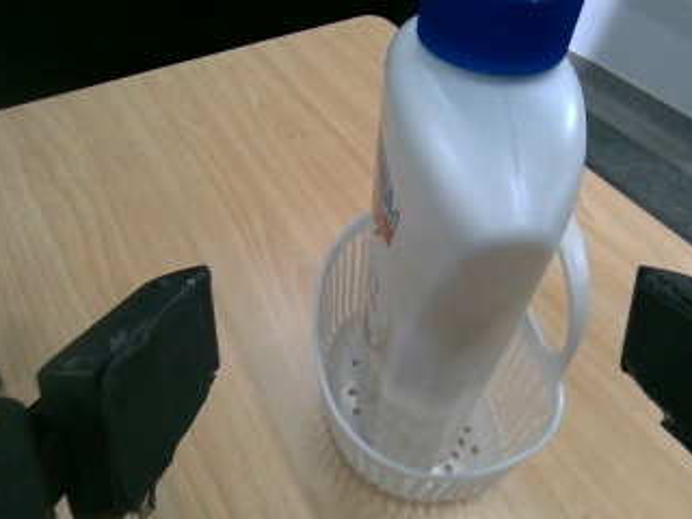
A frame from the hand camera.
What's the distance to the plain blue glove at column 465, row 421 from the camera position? I can't find the plain blue glove in this picture.
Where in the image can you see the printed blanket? No printed blanket in view, so I can't say.
Depth estimate for pixel column 258, row 72, please. About 48.4 centimeters.
Locate a bottle with one point. column 472, row 217
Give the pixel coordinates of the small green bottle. This photo doesn't show any small green bottle.
